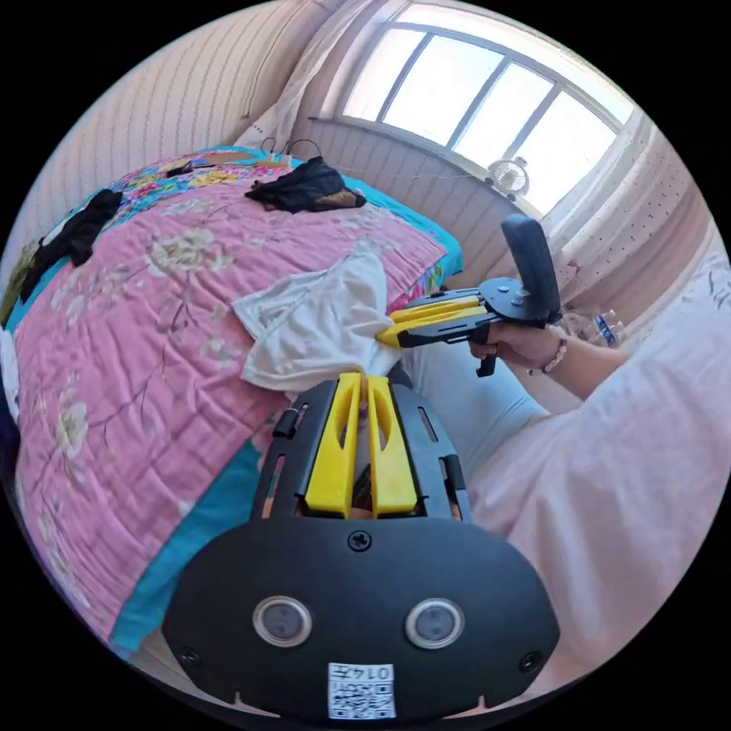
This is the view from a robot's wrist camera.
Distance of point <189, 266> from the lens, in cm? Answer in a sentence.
Point <189, 266> lies at roughly 33.8 cm from the camera.
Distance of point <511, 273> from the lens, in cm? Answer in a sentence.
Point <511, 273> lies at roughly 132.0 cm from the camera.
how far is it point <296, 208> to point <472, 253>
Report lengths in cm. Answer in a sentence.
distance from point <296, 208> to point <472, 253> is roughly 144.0 cm
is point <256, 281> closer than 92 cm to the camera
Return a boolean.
true
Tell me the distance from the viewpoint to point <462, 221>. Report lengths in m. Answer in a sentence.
The depth of point <462, 221> is 1.301 m.
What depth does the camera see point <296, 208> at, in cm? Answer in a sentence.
Looking through the camera, point <296, 208> is about 56.8 cm away.
